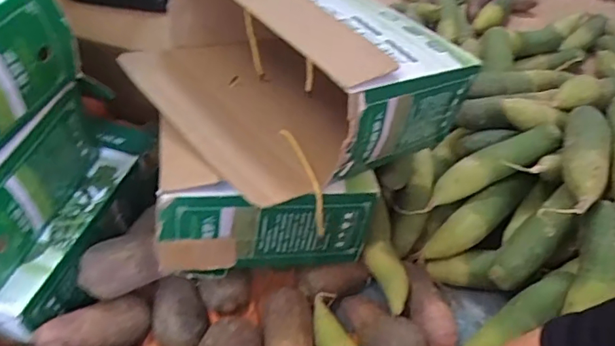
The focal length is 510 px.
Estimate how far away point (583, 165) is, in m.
0.67
